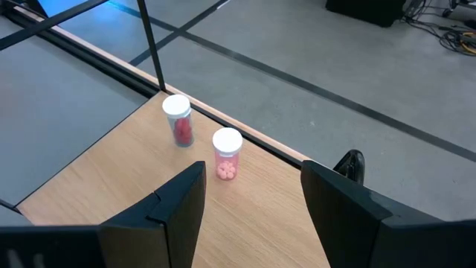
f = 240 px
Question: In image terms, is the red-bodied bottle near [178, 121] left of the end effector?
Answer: yep

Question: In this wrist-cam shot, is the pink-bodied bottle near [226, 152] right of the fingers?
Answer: nope

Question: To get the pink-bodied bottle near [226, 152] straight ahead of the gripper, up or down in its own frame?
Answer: down

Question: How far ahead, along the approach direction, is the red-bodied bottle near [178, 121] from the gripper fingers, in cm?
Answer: 12.9

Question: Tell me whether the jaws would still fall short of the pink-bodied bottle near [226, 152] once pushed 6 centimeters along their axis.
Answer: yep

